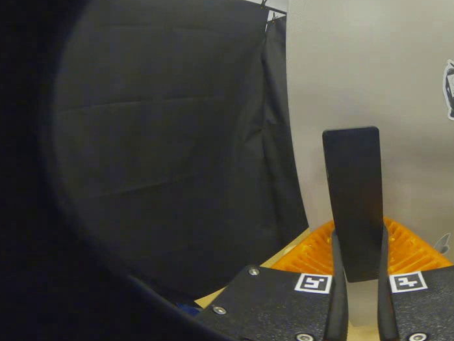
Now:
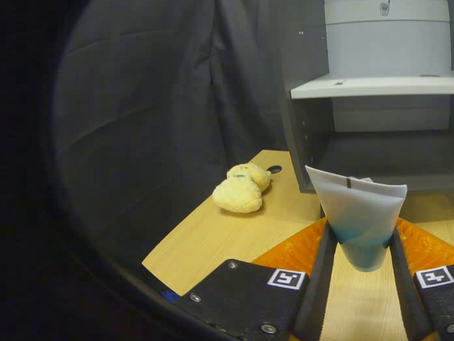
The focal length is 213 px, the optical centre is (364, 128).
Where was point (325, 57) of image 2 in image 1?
hidden
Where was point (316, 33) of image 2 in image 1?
hidden
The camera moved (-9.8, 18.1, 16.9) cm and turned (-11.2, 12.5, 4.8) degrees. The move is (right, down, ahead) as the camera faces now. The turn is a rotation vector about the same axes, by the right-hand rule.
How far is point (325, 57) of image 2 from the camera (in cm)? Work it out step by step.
Match in image 1: hidden, so can't triangulate
Depth by eye ≈ 51.8 cm
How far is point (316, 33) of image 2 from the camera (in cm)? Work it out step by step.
Match in image 1: hidden, so can't triangulate
Depth by eye ≈ 43.9 cm
